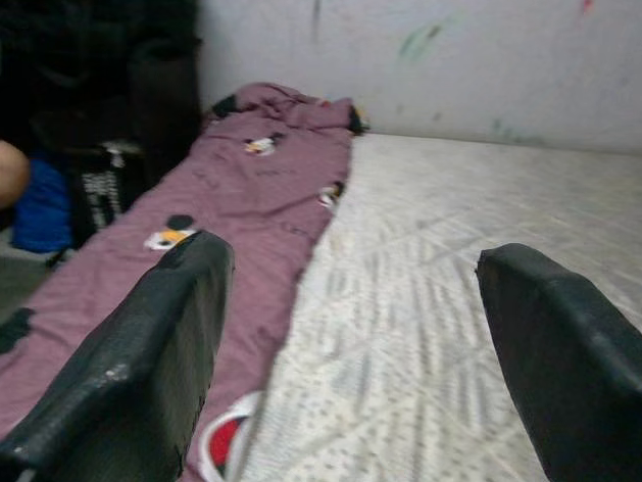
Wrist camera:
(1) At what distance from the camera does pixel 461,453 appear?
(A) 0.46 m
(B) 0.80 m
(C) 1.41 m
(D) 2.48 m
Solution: (A)
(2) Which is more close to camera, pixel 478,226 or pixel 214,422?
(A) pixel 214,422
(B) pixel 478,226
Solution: (A)
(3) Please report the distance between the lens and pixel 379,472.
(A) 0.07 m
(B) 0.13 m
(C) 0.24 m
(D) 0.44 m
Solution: (D)
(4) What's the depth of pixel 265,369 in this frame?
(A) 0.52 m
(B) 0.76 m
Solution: (A)
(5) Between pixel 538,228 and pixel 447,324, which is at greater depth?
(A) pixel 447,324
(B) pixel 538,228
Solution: (B)
